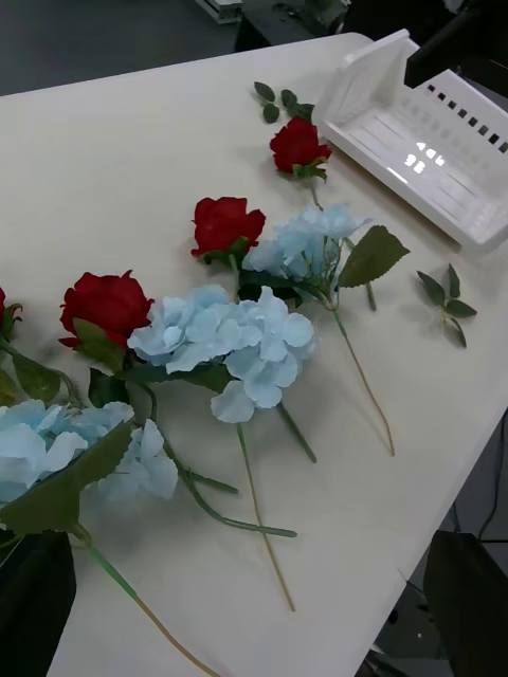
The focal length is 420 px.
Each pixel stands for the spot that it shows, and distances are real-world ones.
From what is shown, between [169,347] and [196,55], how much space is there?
2370mm

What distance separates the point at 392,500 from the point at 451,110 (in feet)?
2.43

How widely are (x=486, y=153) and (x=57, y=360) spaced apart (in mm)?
838

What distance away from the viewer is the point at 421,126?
32.32 inches

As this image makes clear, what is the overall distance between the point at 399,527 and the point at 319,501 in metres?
0.09

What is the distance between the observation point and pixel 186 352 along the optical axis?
32.5 centimetres

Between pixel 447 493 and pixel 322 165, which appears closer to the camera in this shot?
pixel 447 493

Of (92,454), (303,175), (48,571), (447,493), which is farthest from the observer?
(303,175)

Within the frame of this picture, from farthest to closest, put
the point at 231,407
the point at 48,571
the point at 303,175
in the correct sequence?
the point at 303,175 → the point at 231,407 → the point at 48,571

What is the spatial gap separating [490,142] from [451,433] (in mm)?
607

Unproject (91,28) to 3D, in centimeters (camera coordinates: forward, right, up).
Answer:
(197.4, -77.1, 149.9)

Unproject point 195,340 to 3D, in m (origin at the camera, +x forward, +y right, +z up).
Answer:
(0.335, -0.045, -0.001)

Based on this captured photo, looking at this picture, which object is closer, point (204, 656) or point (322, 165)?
point (204, 656)

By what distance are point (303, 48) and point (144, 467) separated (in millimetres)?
906

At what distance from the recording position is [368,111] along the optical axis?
2.614 feet

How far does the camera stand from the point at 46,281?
0.42 metres

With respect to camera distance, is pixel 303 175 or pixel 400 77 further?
pixel 400 77

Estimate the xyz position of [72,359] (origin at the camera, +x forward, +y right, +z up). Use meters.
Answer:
(0.394, -0.171, -0.019)

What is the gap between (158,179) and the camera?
543mm

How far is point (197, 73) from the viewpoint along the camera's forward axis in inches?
27.20

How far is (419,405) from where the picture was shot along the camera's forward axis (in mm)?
503

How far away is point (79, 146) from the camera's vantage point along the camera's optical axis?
1.729 feet

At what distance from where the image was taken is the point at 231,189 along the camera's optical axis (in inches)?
22.75
